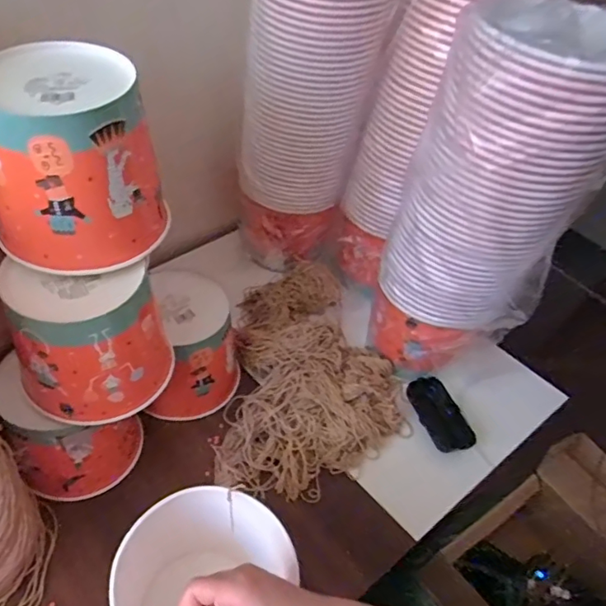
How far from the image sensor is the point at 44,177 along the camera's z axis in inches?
15.29

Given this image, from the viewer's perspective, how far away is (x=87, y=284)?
0.456 metres

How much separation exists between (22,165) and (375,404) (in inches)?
19.77

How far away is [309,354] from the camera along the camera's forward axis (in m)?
0.726

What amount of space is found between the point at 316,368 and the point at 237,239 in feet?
1.011

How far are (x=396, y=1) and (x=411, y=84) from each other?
8.5cm

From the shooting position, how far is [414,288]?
2.176 ft

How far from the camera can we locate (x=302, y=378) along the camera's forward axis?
671mm

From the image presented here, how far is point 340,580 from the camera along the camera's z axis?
590 millimetres

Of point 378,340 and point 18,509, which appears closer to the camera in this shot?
point 18,509

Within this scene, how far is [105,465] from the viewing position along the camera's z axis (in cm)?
59.0

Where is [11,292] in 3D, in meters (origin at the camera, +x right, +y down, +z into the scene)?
(-0.255, -0.010, 0.428)

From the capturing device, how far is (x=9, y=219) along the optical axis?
0.428 metres

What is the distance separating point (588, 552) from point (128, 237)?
748 millimetres

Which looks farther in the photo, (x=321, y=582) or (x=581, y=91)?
(x=321, y=582)

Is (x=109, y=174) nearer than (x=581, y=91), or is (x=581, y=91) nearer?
(x=109, y=174)

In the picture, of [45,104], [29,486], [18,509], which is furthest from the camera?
[29,486]

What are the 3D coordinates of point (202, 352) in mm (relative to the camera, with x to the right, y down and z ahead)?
(-122, 61, 611)

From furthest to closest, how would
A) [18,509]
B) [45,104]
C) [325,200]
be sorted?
[325,200] > [18,509] > [45,104]

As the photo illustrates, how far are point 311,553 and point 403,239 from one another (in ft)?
1.273

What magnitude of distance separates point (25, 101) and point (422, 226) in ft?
1.364

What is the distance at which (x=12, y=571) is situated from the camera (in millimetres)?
481

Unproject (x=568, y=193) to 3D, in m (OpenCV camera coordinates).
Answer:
(0.253, -0.101, 0.568)
